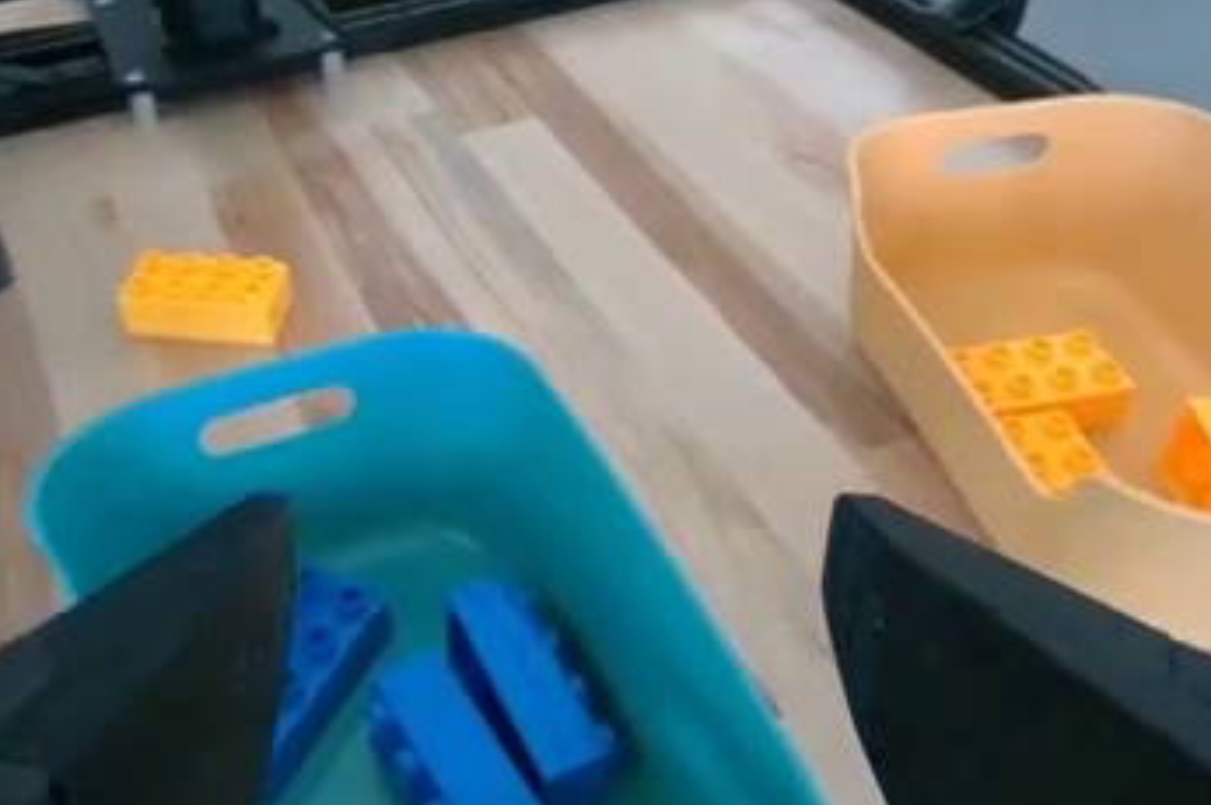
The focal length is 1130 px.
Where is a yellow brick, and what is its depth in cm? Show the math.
Position in the image: (197, 295)
Edge pixels: (120, 293), (288, 302)
Apparent span = √((288 - 120)² + (302 - 293)²) = 168 px
Real span ≈ 6.8 cm
Depth = focal length × real span / apparent span = 1130 × 6.8 / 168 = 45.7 cm
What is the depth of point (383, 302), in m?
0.482
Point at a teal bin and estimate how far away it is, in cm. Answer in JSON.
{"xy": [453, 488], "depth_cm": 36.8}
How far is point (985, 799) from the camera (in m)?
0.079
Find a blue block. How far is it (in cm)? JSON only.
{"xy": [460, 789], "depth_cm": 27.9}
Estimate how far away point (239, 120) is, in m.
0.604
